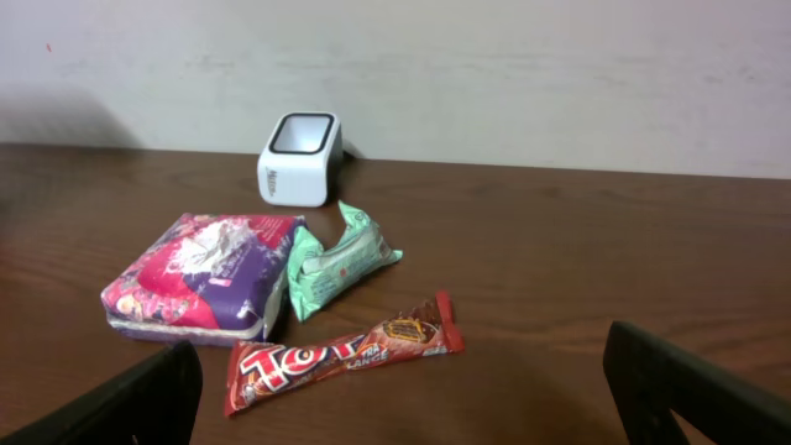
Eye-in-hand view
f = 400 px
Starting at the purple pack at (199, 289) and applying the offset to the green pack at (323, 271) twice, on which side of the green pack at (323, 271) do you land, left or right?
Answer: Right.
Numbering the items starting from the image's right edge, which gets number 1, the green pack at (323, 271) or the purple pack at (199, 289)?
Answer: The green pack.
